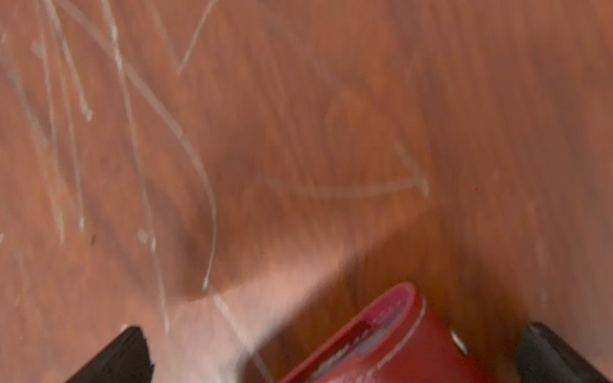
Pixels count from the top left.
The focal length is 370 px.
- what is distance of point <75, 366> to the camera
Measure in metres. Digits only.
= 0.132
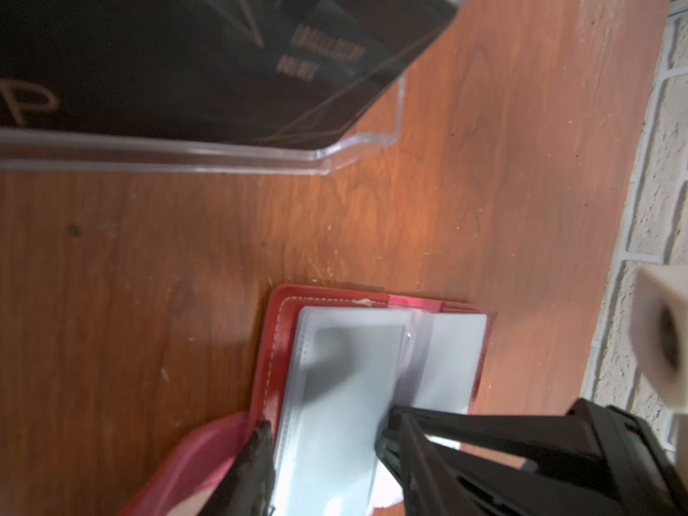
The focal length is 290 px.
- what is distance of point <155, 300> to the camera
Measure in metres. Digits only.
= 0.074
